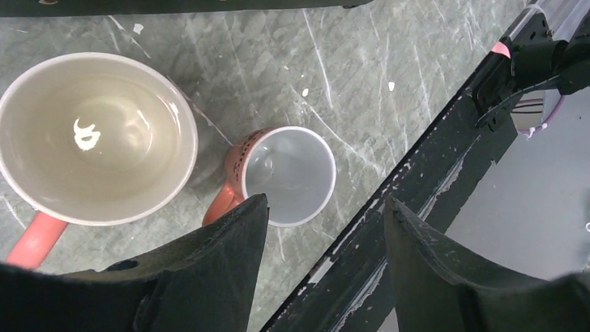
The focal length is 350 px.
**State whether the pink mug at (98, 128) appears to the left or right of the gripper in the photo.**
left

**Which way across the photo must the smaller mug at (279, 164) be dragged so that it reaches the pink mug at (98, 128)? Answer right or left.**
left

